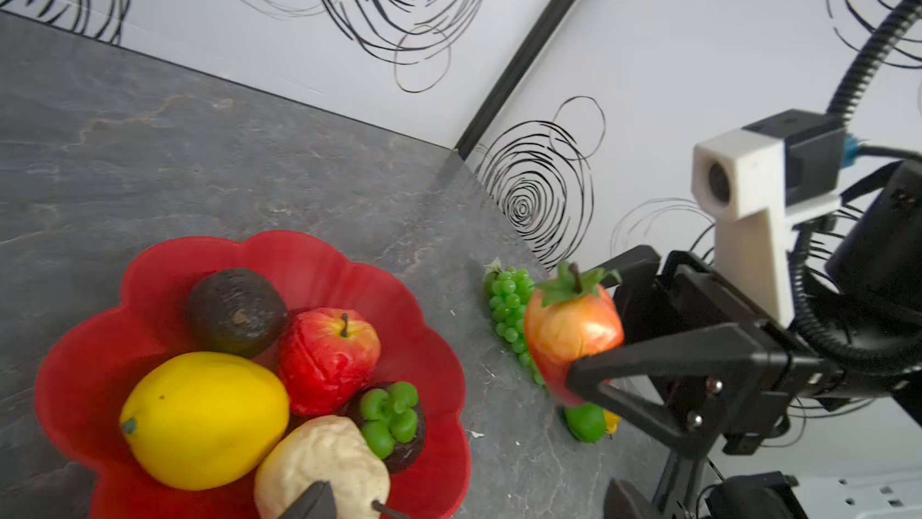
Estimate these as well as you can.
Seen from the wrist camera, the mangosteen near 398,425 is offset from the fingertips by 4.7 cm left.
The mangosteen near 398,425 lies ahead of the gripper tips, along the gripper axis, by 12.4 cm.
The lateral shift required before the jaws line up with the lime near 584,422 is 14.1 cm right.
The forward distance from the fingertips along the tool axis to the lime near 584,422 is 26.9 cm.
